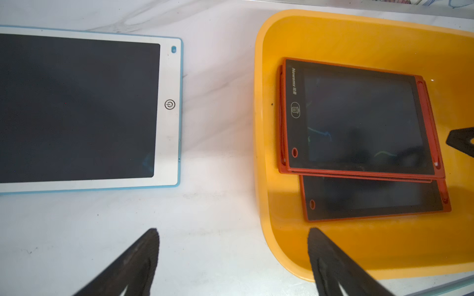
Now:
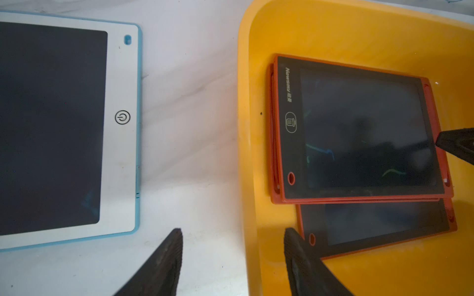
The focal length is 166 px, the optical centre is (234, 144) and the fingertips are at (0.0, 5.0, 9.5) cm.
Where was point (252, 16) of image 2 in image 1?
[266, 29]
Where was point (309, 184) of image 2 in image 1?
[309, 157]
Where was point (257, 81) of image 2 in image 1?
[269, 79]
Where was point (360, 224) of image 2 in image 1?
[356, 197]
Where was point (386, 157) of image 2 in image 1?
[378, 142]
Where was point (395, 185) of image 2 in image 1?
[386, 164]
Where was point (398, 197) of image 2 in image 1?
[389, 174]
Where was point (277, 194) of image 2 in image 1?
[283, 165]
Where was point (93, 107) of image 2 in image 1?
[150, 97]
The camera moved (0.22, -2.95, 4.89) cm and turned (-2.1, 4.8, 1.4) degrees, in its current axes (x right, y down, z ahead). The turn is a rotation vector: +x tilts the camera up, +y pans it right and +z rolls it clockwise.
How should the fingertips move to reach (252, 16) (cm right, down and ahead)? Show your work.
Match in image 1: (266, 29)
Lens distortion: small
Without the rotation = (266, 29) rotated by (2.1, -4.8, -1.4) degrees = (250, 21)
Shift in y = 21 − 16 = 5 px, too small to triangulate
Estimated depth ≈ 11.5 cm
Right of the camera ≈ 1.2 cm
Down from the camera ≈ -8.3 cm
From the fingertips = (right, down, depth) − fingertips = (1.2, -8.3, 11.5) − (0.0, 5.0, 9.5) = (1.2, -13.3, 2.0) cm
Would closing now pinch that exact spot? no
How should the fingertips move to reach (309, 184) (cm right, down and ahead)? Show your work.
Match in image 1: (309, 157)
Lens distortion: small
Without the rotation = (309, 157) rotated by (2.1, -4.8, -1.4) degrees = (293, 149)
Shift in y = 149 − 184 = -35 px
Pixels from centre = 149 − 144 = 5 px
Depth = (focal length × move down − pixels from centre × move ahead) ÷ shift = (166 × (-2.95) − 5 × 4.89) ÷ (-35) = (-489.7 − 24.45) ÷ (-35) = -514.15 ÷ (-35) = 14.7 cm
Right of the camera ≈ 6.6 cm
Down from the camera ≈ 3.3 cm
From the fingertips = (right, down, depth) − fingertips = (6.6, 3.3, 14.7) − (0.0, 5.0, 9.5) = (6.6, -1.7, 5.2) cm
Would closing now pinch that exact spot? no
